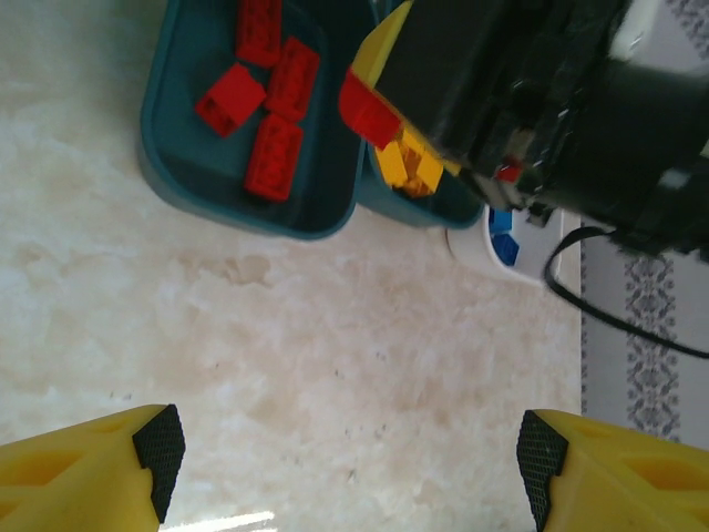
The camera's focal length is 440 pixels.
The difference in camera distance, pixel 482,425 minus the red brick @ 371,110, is 31.5 centimeters.
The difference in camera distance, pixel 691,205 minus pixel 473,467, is -37.5 centimeters.
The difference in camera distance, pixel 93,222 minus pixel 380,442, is -13.6 centimeters.
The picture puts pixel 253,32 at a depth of 35.1 centimeters.
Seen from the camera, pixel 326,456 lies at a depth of 38.7 centimeters.
